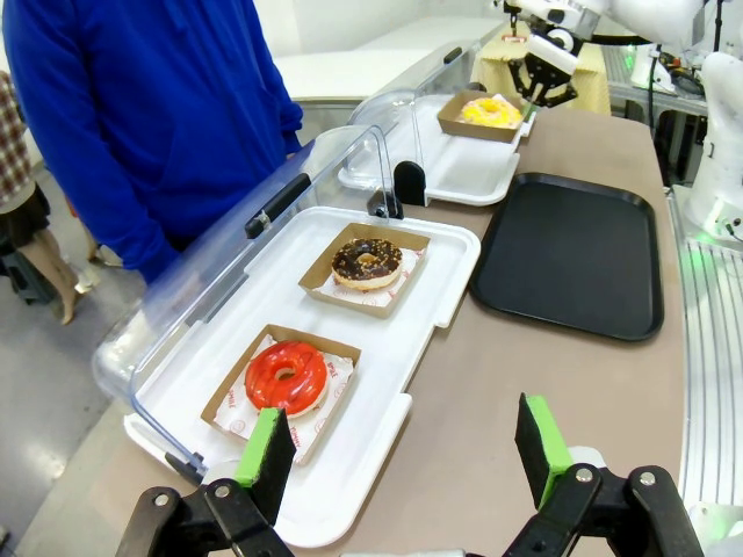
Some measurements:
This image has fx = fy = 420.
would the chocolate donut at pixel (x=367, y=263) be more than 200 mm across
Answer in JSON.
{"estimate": false}

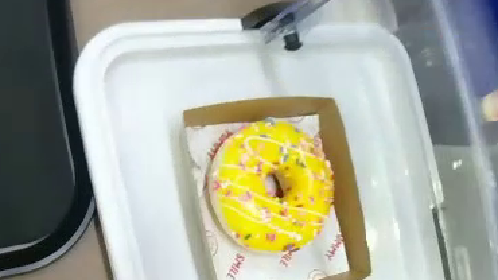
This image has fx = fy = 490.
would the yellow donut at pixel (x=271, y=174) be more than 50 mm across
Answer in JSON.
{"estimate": true}

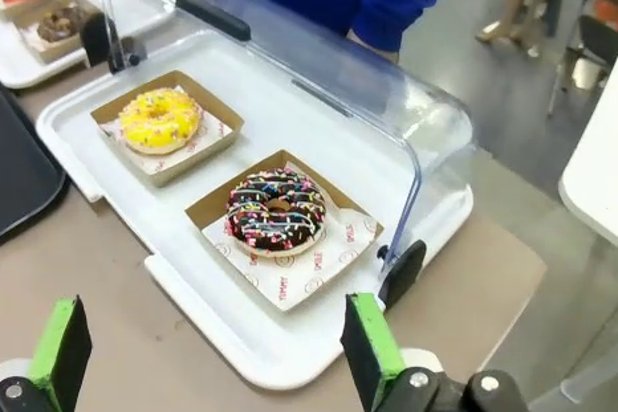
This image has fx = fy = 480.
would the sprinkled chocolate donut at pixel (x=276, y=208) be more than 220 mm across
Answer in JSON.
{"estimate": false}

